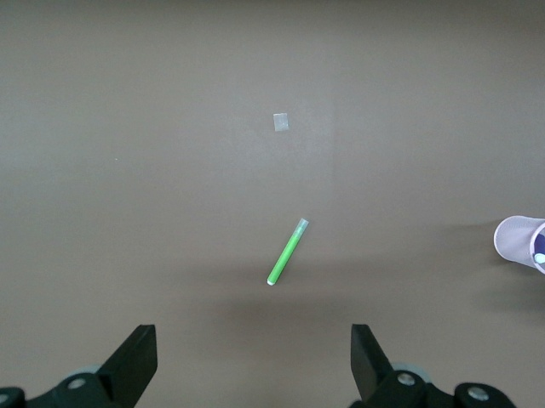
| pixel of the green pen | (287,252) |
